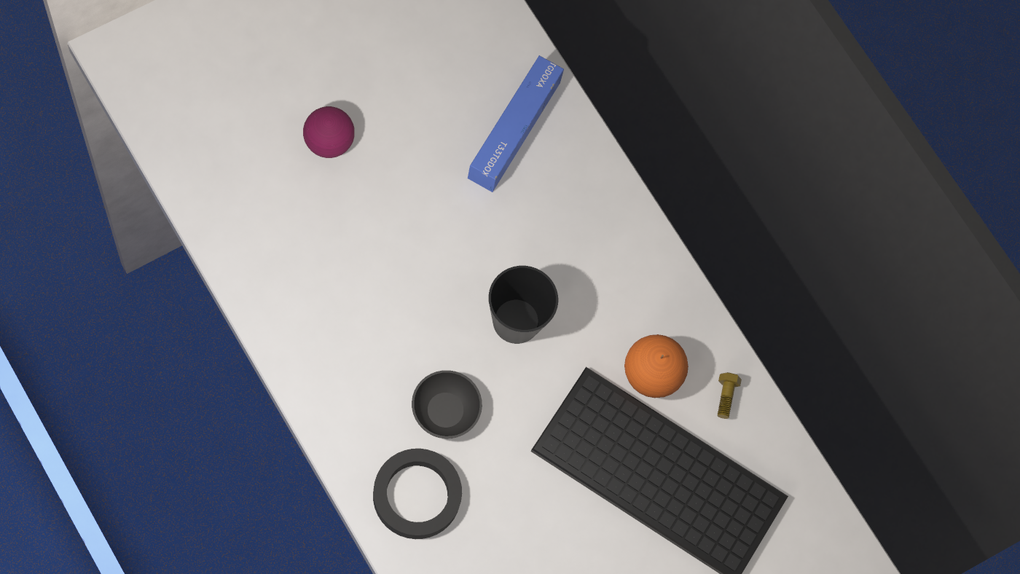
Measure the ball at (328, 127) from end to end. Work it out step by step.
Real size ≈ 6.5 cm
Endpoints: (328, 106), (328, 157)
Size in the image = 157 − 106 = 51 px
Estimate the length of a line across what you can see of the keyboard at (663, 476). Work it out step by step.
Real size ≈ 30.0 cm
Endpoints: (558, 409), (761, 540)
Size in the image = √((761 − 558)² + (540 − 409)²) = 242 px
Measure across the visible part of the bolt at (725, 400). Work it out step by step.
Real size ≈ 5.8 cm
Endpoints: (722, 417), (731, 373)
Size in the image = √((731 − 722)² + (417 − 373)²) = 45 px
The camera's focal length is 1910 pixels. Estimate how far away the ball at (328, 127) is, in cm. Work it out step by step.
Depth = focal length × real size / size in the image = 1910 × 6.5 / 51 = 243.4 cm
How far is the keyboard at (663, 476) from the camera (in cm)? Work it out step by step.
Depth = focal length × real size / size in the image = 1910 × 30.0 / 242 = 236.8 cm
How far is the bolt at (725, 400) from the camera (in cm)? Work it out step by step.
Depth = focal length × real size / size in the image = 1910 × 5.8 / 45 = 246.2 cm
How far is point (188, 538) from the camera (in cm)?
324.4
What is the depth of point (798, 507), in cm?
240.8
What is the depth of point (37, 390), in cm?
330.2
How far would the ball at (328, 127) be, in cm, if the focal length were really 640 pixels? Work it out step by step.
Depth = focal length × real size / size in the image = 640 × 6.5 / 51 = 81.6 cm
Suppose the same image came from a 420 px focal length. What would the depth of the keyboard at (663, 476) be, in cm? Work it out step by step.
Depth = focal length × real size / size in the image = 420 × 30.0 / 242 = 52.1 cm
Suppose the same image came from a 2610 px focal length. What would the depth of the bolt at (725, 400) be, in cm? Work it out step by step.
Depth = focal length × real size / size in the image = 2610 × 5.8 / 45 = 336.4 cm
